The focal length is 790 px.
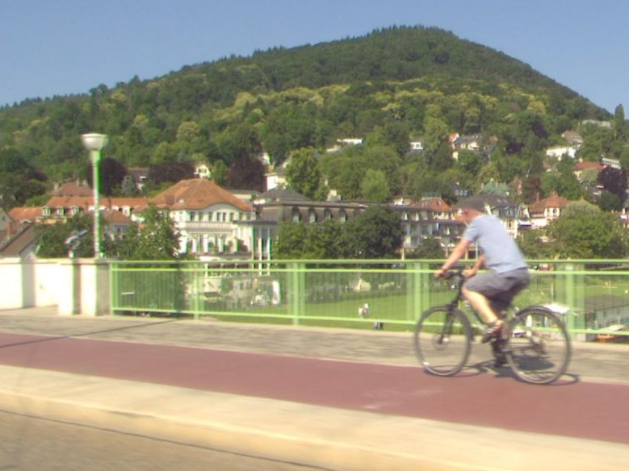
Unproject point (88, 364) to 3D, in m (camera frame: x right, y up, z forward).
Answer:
(-2.55, -1.46, 9.98)

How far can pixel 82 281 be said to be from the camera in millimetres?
17280

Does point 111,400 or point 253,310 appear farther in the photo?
point 253,310

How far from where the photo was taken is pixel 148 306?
1611 centimetres

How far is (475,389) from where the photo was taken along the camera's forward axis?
23.9 feet

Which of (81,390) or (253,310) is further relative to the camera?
(253,310)

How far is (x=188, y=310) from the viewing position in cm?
1529

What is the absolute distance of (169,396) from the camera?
25.8 ft

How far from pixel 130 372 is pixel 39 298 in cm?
1161

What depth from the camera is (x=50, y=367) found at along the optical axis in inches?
395

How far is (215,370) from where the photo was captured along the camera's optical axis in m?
9.26

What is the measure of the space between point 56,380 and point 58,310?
9443mm

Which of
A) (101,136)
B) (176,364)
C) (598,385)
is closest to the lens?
(598,385)

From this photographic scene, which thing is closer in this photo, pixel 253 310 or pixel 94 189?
pixel 253 310

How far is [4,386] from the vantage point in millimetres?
8910

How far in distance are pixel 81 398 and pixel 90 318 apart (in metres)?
8.67

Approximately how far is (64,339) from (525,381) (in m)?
7.89

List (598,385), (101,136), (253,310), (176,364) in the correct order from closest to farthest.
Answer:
(598,385), (176,364), (253,310), (101,136)

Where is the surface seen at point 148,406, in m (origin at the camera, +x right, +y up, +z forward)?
(-1.43, -1.47, 7.52)

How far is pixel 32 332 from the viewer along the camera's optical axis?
14040mm

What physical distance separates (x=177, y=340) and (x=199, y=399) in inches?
176

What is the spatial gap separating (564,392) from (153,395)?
387 centimetres

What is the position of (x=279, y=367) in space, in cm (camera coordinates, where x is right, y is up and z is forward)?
(-35, -142, 911)
